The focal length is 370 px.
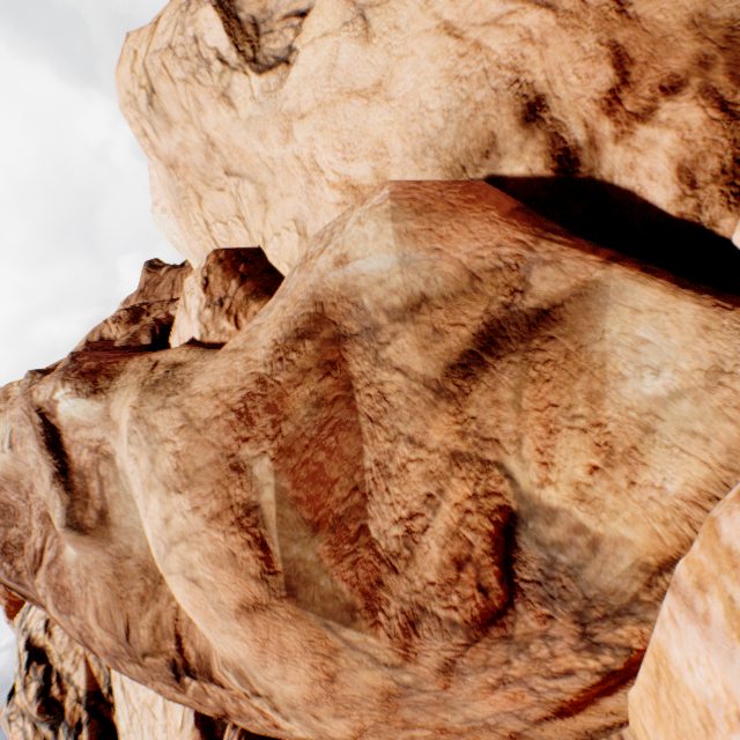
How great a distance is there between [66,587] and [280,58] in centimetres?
1242

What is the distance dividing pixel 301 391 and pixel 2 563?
1107cm

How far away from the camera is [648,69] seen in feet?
14.3

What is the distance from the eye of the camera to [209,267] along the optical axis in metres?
8.95

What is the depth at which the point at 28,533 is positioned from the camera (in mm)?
9289

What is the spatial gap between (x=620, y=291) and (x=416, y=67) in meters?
4.63

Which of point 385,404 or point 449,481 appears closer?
point 449,481

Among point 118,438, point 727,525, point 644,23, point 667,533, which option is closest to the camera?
point 727,525

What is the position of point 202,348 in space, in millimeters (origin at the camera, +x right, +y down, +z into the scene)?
(-2723, -349, 6031)

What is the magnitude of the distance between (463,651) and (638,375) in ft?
10.7

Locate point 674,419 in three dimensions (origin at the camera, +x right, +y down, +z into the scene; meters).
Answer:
(2.81, 0.45, 3.41)

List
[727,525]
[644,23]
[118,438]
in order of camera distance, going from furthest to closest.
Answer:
[118,438] > [644,23] > [727,525]

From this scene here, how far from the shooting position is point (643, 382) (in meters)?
3.62

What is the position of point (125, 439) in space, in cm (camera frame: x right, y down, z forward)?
(-359, 103, 543)

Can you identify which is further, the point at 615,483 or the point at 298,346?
the point at 298,346

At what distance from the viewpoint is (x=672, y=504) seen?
327cm

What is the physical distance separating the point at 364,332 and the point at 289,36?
753 cm

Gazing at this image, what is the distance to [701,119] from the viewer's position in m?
4.19

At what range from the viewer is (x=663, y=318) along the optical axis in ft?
11.9

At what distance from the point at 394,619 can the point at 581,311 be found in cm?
382

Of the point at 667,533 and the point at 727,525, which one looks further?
the point at 667,533

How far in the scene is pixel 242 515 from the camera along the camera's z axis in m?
4.25

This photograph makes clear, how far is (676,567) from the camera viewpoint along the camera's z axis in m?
3.26
